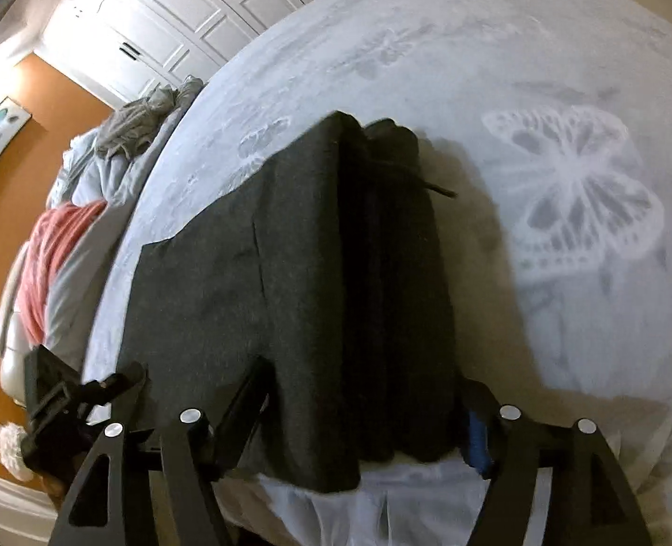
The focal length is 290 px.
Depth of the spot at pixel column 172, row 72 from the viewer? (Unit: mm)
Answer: 1682
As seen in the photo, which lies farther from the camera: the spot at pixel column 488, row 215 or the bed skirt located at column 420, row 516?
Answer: spot at pixel column 488, row 215
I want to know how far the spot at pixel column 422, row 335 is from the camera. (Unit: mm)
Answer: 97
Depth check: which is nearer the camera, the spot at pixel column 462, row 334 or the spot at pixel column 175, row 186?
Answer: spot at pixel column 462, row 334
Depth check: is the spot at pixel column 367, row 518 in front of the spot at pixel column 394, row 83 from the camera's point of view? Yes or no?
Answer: Yes.
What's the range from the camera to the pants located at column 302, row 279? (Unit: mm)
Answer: 104
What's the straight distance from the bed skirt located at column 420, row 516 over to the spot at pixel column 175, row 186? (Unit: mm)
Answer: 565
